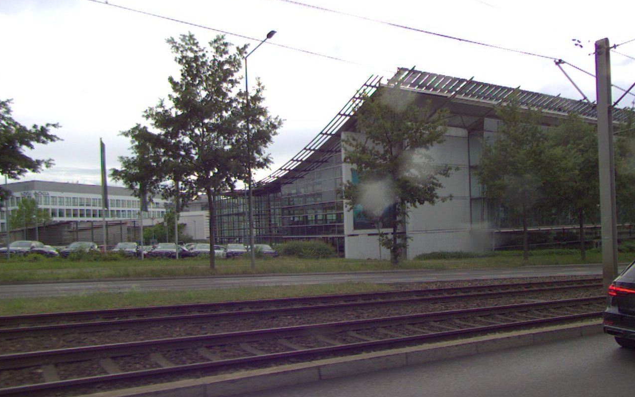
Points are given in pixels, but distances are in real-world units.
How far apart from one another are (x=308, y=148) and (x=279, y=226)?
12.1 meters

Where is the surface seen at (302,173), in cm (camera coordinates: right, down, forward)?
(-198, -289, 6027)

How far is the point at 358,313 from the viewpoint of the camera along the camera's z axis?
965 cm

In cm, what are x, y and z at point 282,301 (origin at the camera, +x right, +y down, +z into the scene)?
(-86, 238, 1158)

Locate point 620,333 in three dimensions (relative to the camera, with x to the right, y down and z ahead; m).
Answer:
(3.22, 1.39, 5.39)

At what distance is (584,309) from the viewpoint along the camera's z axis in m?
5.56

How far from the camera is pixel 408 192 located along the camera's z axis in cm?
3030

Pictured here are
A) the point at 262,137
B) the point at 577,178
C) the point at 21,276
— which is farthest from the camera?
the point at 577,178

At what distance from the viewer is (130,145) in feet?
75.2

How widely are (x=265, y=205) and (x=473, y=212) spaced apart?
2646cm

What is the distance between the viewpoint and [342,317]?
9.19 metres

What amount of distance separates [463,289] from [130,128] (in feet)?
53.3

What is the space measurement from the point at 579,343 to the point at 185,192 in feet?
73.7

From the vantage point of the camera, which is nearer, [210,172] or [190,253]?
[210,172]

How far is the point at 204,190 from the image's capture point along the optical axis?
24.9 metres

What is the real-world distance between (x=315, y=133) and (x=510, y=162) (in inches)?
785

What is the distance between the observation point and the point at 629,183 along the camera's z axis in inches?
1794

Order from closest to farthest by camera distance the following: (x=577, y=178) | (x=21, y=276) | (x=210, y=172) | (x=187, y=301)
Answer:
(x=187, y=301) < (x=21, y=276) < (x=210, y=172) < (x=577, y=178)

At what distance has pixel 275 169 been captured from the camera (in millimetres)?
60197

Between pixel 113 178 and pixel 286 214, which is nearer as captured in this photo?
pixel 113 178

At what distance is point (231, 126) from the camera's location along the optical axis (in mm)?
23759

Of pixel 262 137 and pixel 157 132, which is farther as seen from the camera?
pixel 262 137

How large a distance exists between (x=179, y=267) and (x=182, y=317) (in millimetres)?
16336
